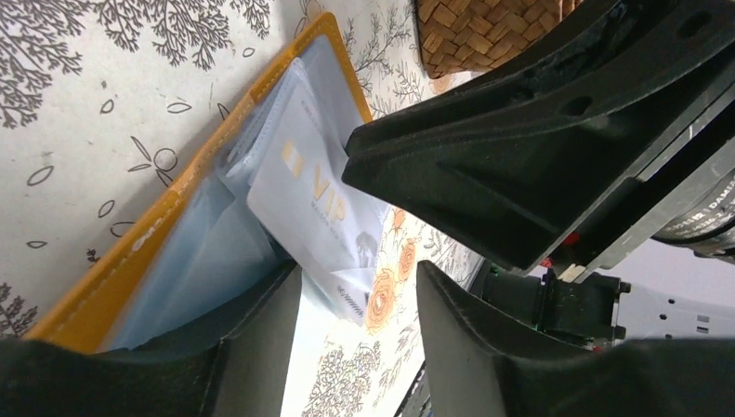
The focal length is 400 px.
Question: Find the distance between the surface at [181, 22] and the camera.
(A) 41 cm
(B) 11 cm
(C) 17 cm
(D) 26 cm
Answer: (B)

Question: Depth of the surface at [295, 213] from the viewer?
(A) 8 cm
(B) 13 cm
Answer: (B)

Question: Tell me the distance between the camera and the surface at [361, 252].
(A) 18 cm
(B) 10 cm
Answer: (A)

